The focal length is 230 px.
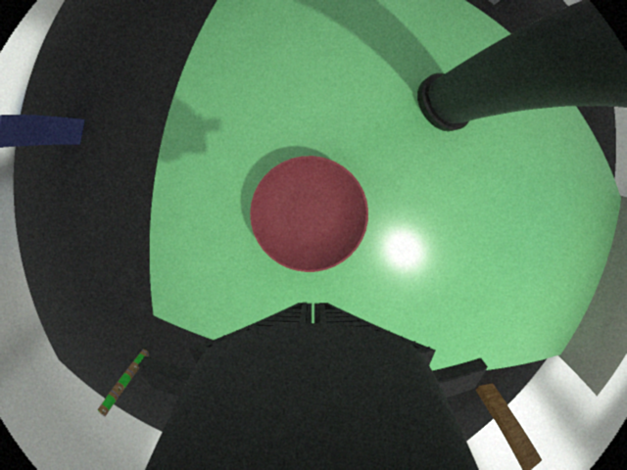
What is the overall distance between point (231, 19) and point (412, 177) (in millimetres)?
375

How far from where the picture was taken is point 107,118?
1.025 metres

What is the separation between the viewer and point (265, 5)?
0.696 ft

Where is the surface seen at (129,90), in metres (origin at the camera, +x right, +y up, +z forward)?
(-1.306, 1.027, 0.984)

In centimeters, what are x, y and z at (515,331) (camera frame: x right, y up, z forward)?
(53.5, -25.5, 38.6)

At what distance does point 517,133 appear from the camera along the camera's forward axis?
262 millimetres

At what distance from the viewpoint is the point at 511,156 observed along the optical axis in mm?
275

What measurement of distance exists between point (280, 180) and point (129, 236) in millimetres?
1645

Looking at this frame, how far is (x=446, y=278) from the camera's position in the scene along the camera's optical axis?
0.334m

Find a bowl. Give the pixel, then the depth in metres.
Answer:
[309,213], 0.299 metres

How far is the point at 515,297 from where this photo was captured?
354 mm

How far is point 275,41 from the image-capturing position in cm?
23.5

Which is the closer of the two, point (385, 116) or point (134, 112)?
point (385, 116)

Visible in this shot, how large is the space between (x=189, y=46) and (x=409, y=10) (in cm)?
147.1

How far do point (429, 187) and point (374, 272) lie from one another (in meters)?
0.151

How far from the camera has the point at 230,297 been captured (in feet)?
1.111

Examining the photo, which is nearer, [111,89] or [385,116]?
[385,116]
